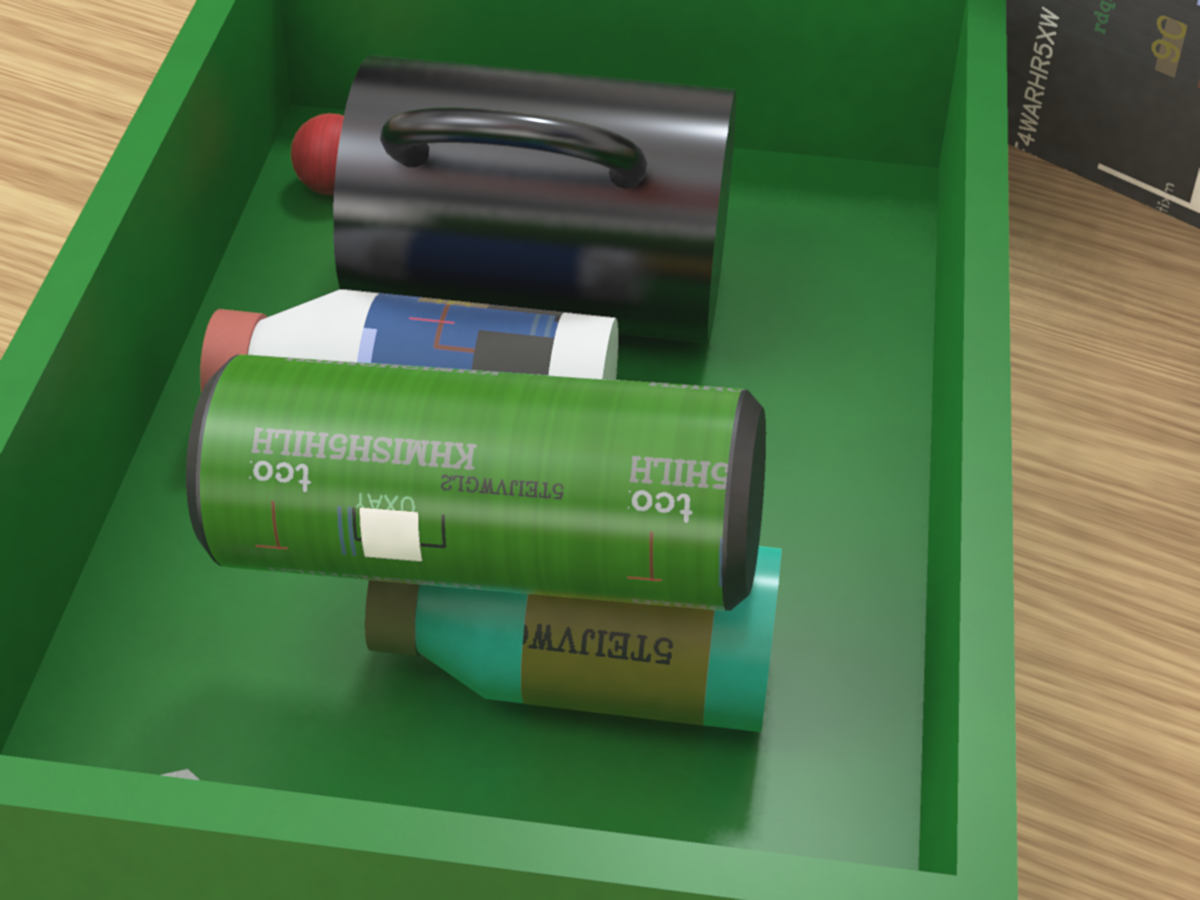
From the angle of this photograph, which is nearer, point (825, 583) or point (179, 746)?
point (179, 746)

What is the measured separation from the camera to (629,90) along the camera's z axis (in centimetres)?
61.5

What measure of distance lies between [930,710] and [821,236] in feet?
0.729

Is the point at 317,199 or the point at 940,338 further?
the point at 317,199

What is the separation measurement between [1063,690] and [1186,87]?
0.235 m

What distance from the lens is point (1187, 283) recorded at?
68.4 cm

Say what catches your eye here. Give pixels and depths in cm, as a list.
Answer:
- mug (534, 207): 60.0 cm

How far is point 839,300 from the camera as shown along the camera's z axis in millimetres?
668

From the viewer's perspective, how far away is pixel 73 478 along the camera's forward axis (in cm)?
55.7

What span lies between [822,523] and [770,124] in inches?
7.39

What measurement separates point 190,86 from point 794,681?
10.19 inches

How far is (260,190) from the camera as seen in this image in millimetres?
706

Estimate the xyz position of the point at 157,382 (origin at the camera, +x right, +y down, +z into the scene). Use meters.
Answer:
(-0.135, -0.021, 0.622)

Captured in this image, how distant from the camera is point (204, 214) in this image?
2.139ft

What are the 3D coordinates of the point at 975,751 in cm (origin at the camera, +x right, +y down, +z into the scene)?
(8.1, 6.5, 44.1)

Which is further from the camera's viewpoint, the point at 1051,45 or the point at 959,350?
the point at 1051,45

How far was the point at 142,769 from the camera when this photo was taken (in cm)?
52.3

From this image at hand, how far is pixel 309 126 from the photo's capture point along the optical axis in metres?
0.689
